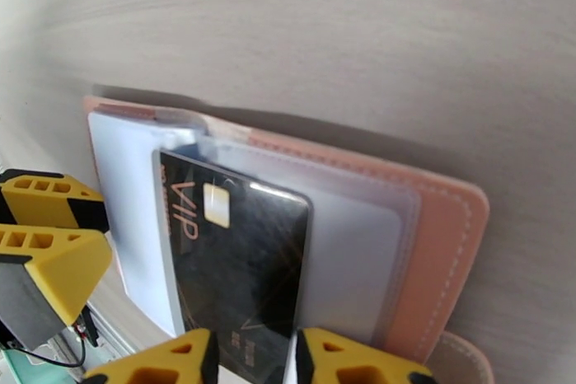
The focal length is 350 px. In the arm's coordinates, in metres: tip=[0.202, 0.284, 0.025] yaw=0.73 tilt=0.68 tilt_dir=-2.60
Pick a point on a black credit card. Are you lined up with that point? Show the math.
Black credit card: pixel (240, 264)
Spot straight below the gripper: (278, 338)
Error right in the image ≈ -0.013 m
Error up in the image ≈ 0.023 m
Image right, in the arm's axes = (cos(yaw), sin(yaw)) = (cos(0.73), sin(0.73)) = (0.745, 0.667)
Image up, in the arm's axes = (-sin(yaw), cos(yaw)) = (-0.667, 0.745)
Move = error right × image right + error up × image up = -0.013 × (0.745, 0.667) + 0.023 × (-0.667, 0.745) = (-0.025, 0.008) m
New position = tip + move = (0.202, 0.284) + (-0.025, 0.008) = (0.177, 0.292) m
Length of the move = √((-0.025)² + 0.008²) = 0.026 m
Lined up (within 0.02 m)? 0.026 ≥ 0.02, so no
